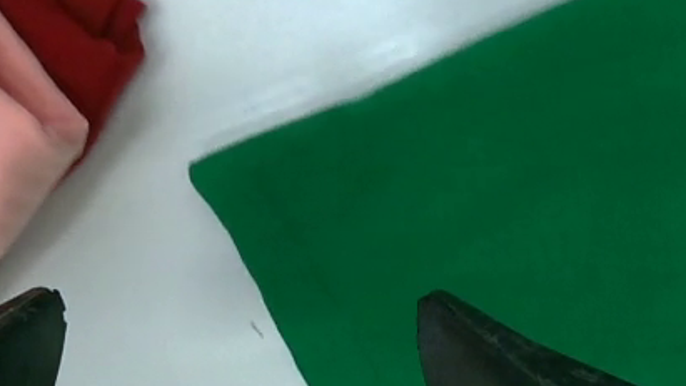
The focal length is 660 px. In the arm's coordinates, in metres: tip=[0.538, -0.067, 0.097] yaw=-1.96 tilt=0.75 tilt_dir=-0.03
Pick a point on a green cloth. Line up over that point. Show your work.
Green cloth: at (581, 176)
Where the gripper would land: (313, 234)
Gap right in the image ≈ 0.080 m
Gap up in the image ≈ 0.022 m
Image right, in the arm's axes = (cos(yaw), sin(yaw)) = (cos(-1.96), sin(-1.96)) = (-0.379, -0.925)
Image up, in the arm's axes = (-sin(yaw), cos(yaw)) = (0.925, -0.379)
Move = gap right × image right + gap up × image up = 0.080 × (-0.379, -0.925) + 0.022 × (0.925, -0.379) = (-0.010, -0.082) m
Target = tip + move = (0.538, -0.067) + (-0.010, -0.082) = (0.528, -0.149) m
Distance to move = √((-0.010)² + (-0.082)²) = 0.083 m
Lined up before the move (within 0.02 m)? 0.083 ≥ 0.02, so no
